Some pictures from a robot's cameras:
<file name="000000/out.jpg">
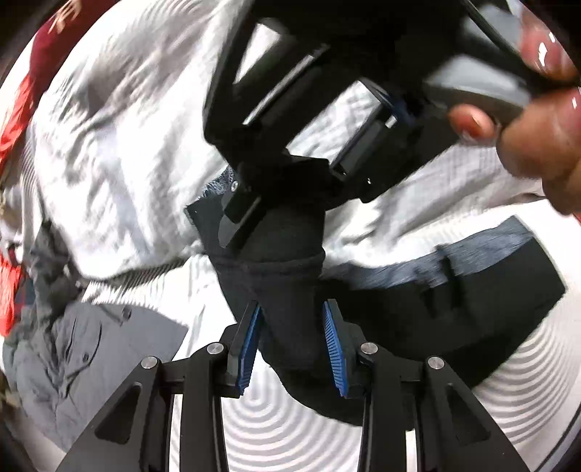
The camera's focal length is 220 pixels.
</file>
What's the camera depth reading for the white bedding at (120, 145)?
10.3 inches from the camera.

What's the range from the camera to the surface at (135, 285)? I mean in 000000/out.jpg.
14.7 inches, roughly.

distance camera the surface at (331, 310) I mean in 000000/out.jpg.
Close to 3.9 inches.

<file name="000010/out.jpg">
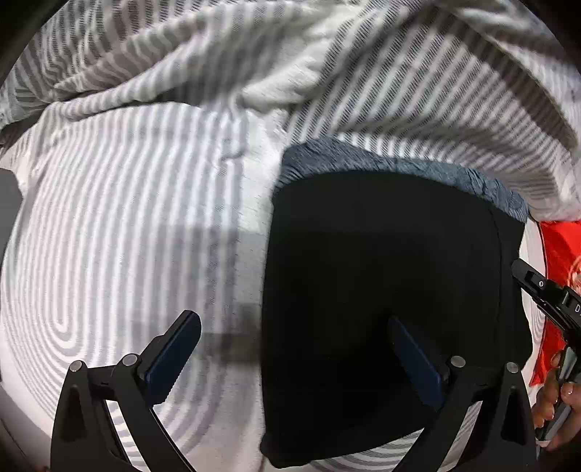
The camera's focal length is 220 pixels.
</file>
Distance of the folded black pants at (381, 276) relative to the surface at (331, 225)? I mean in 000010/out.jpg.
Roughly 1.5 inches.

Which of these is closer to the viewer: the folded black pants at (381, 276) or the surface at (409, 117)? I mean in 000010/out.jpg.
The folded black pants at (381, 276) sits closer.

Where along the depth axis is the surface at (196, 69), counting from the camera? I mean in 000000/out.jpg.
That's 8.6 inches.

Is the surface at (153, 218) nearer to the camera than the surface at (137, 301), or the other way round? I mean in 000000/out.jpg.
The surface at (153, 218) is nearer.

